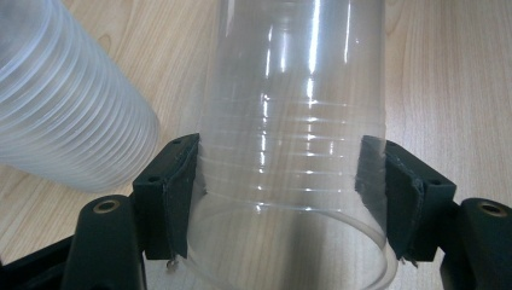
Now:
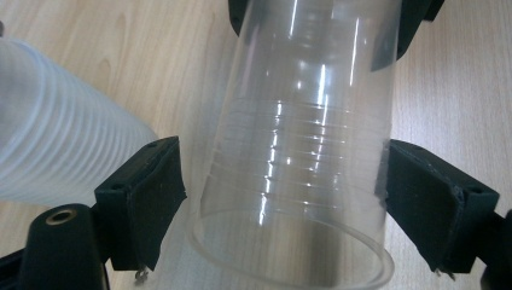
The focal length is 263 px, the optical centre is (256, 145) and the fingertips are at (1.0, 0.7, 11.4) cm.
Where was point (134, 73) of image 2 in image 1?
[137, 50]
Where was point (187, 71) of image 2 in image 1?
[195, 54]
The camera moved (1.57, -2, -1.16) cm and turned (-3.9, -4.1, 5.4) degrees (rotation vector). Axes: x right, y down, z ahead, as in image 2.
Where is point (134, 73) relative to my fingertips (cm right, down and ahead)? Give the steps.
In image 1: (137, 50)
Lens distortion: small
Corrected for the turn = (137, 50) rotated by (3.9, 4.1, -5.4) degrees = (147, 43)
Parallax in y = 43 - 73 = -30 px
Pixels from centre = 43 - 145 = -102 px
Depth = (focal length * move down - pixels from centre * move ahead) / parallax = (263 * (-2) - (-102) * (-1.16)) / (-30) = (-526 - 118.32) / (-30) = -644.32 / (-30) = 21.5 cm
Right of the camera = (x - centre x) * depth / focal length = (134 - 256) * 21.5 / 263 = -10.0 cm
Down from the camera = (y - centre y) * depth / focal length = (73 - 145) * 21.5 / 263 = -5.9 cm
Offset = (right, down, depth) - fingertips = (-10.0, -5.9, 21.5) - (1.0, 0.7, 11.4) = (-11.0, -6.6, 10.1) cm
Would the fingertips close on that exact spot? no
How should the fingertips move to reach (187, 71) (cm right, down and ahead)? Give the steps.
In image 1: (195, 54)
Lens distortion: small
Corrected for the turn = (195, 54) rotated by (3.9, 4.1, -5.4) degrees = (204, 40)
Parallax in y = 40 - 71 = -31 px
Pixels from centre = 40 - 145 = -105 px
Depth = (focal length * move down - pixels from centre * move ahead) / parallax = (263 * (-2) - (-105) * (-1.16)) / (-31) = (-526 - 121.8) / (-31) = -647.8 / (-31) = 20.9 cm
Right of the camera = (x - centre x) * depth / focal length = (187 - 256) * 20.9 / 263 = -5.5 cm
Down from the camera = (y - centre y) * depth / focal length = (71 - 145) * 20.9 / 263 = -5.9 cm
Offset = (right, down, depth) - fingertips = (-5.5, -5.9, 20.9) - (1.0, 0.7, 11.4) = (-6.5, -6.6, 9.5) cm
Would the fingertips close on that exact spot? no
